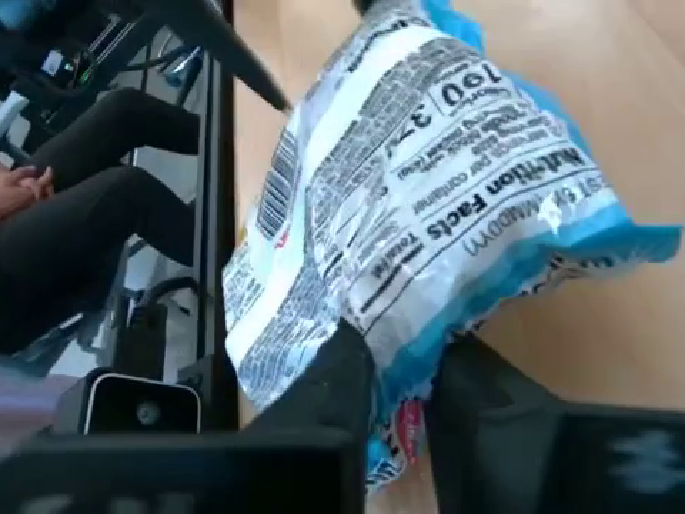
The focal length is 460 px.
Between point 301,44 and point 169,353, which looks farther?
point 301,44

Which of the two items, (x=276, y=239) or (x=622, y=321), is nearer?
(x=622, y=321)

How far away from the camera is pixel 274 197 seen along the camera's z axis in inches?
5.57

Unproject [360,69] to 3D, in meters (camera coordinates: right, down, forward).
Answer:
(0.005, -0.047, 0.117)

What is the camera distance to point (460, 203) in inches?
3.34

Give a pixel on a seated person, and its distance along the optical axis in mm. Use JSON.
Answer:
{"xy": [12, 227], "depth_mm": 951}

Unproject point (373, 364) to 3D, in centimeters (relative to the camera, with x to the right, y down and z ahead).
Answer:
(0.5, 1.9, 8.1)

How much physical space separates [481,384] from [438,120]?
5.2cm

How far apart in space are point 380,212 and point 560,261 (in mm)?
35

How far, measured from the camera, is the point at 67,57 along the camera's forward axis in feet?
1.639

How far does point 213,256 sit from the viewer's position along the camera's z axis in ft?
0.781

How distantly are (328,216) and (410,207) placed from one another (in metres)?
0.026

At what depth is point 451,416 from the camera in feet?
0.243

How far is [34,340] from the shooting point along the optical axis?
3.567ft

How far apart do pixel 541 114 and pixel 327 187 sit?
50 millimetres

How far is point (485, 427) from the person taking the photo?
6.1cm

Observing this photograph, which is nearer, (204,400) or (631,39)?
(631,39)

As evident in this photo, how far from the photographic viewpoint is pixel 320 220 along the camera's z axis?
11.4 cm
